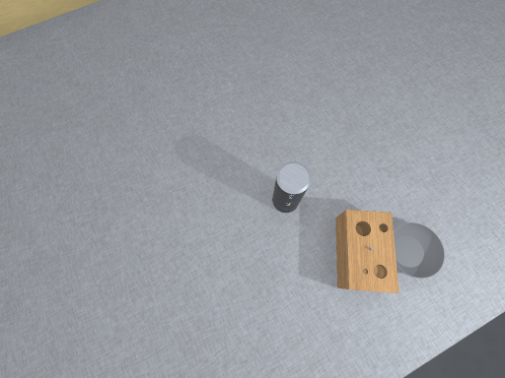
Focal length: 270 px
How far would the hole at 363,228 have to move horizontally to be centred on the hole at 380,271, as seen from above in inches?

3 inches

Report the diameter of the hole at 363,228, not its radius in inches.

1 inch

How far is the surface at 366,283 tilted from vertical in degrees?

90 deg

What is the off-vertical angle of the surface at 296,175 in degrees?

90 deg

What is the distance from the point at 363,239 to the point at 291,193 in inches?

6 inches

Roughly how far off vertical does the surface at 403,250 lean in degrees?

90 deg

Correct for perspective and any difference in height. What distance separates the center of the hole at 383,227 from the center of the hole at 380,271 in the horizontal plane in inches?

3 inches

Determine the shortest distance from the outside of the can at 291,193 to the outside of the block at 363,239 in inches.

3 inches

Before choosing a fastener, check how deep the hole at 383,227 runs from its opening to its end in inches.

1 inch

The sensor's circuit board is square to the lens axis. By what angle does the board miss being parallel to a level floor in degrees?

18 deg

